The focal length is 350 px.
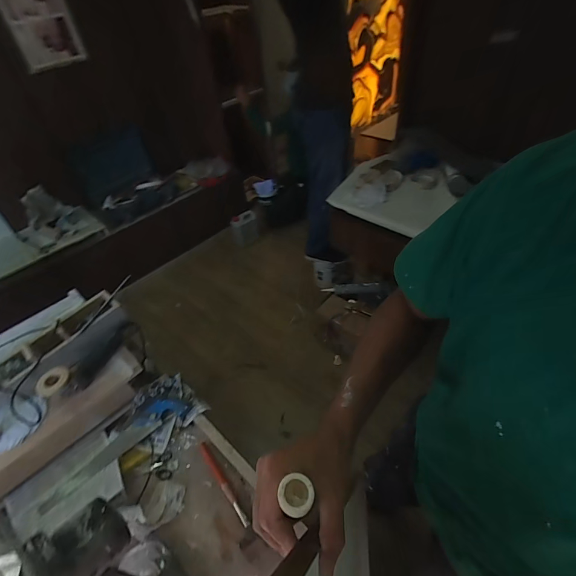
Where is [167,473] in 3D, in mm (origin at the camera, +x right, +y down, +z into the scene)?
(-386, 595, 1127)

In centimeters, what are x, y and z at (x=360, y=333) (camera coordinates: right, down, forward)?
(34.0, 21.3, 163.7)

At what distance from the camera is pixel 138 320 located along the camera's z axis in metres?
2.04

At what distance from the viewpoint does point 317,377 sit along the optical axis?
72.07 inches

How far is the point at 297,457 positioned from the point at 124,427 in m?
1.11

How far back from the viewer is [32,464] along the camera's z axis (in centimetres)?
107.5

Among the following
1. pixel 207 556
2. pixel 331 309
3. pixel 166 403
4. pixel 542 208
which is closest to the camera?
pixel 542 208

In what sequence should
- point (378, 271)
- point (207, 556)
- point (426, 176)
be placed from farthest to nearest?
point (378, 271), point (426, 176), point (207, 556)

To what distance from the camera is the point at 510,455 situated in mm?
316

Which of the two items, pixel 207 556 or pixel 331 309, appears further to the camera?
pixel 331 309

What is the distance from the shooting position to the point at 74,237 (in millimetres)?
2139

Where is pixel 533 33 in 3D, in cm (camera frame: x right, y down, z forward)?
(81.6, -84.6, 116.7)

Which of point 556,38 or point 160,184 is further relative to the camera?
point 160,184

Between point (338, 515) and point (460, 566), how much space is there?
0.37 m

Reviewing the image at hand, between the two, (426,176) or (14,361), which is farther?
(426,176)

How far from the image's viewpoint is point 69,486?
1.11 meters

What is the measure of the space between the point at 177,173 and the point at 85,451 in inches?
77.28

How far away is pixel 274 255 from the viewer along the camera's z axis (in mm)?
2329

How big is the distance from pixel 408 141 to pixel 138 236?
1.76m

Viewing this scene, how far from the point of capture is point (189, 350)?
1.96m

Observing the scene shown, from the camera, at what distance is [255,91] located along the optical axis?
233.6 cm

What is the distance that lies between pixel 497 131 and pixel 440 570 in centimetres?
153.3

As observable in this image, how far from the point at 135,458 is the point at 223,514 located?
353mm
